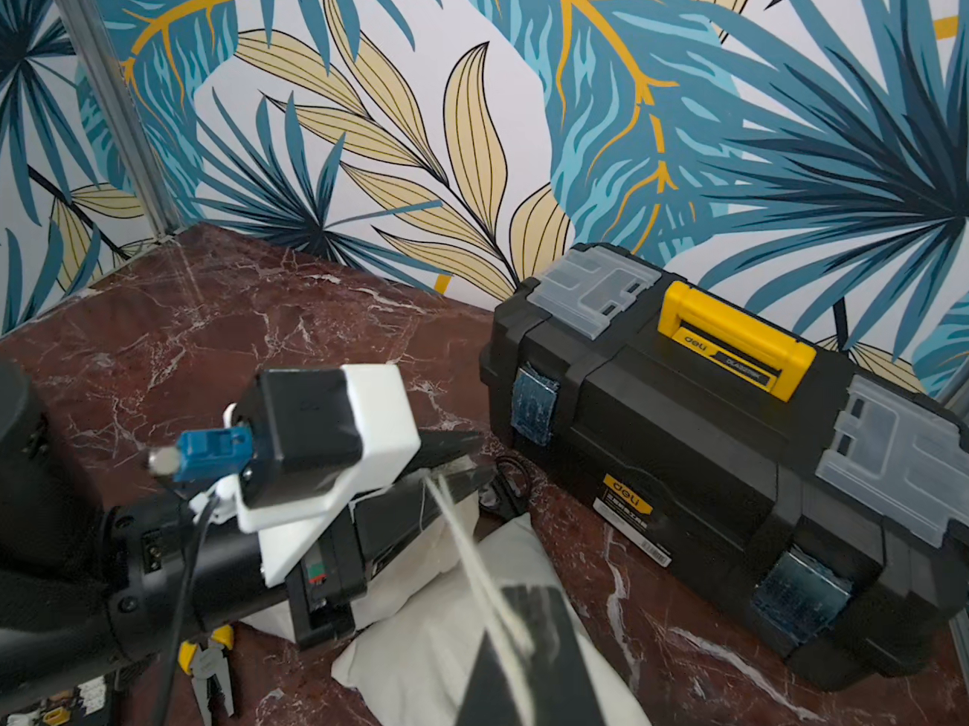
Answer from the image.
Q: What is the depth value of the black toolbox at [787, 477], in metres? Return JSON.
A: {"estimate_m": 0.368}
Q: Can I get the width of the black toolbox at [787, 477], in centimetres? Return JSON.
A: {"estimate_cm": 23.9}
